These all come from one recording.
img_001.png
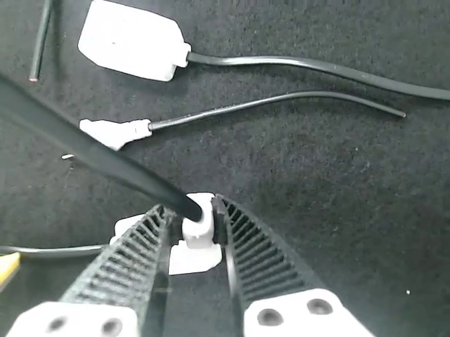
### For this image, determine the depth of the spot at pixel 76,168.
0.183 metres

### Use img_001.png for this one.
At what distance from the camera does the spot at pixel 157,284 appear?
0.090 metres

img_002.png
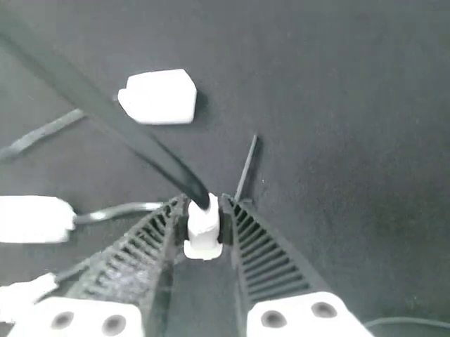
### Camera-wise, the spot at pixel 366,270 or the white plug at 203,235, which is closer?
the white plug at 203,235

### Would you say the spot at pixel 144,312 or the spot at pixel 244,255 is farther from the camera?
the spot at pixel 244,255

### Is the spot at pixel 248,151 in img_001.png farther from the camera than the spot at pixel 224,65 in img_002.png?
no

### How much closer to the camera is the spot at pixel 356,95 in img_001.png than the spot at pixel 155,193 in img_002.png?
0.078 metres

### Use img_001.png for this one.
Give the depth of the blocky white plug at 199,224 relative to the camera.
0.115 metres

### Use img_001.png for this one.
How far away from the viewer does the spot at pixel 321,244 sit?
0.146 metres

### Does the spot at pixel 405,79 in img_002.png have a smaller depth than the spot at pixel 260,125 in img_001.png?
no

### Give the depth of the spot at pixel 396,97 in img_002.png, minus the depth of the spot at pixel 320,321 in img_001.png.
0.138 metres

